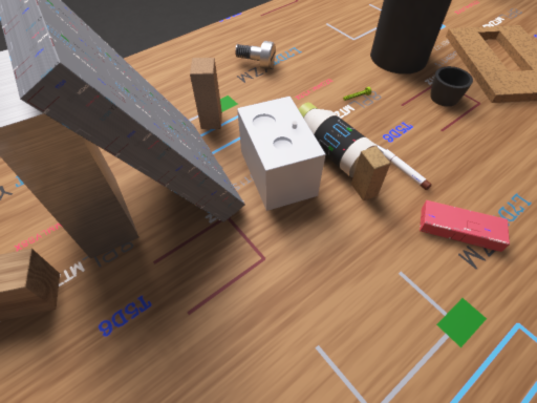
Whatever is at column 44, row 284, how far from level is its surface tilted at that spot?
90 degrees
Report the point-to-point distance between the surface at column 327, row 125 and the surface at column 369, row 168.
0.08 meters
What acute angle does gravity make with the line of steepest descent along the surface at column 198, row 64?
90 degrees
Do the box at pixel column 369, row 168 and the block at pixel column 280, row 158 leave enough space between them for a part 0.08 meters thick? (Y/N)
N
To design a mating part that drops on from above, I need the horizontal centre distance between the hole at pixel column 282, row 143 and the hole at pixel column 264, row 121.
0.04 meters
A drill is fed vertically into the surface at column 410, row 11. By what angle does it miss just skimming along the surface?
0 degrees
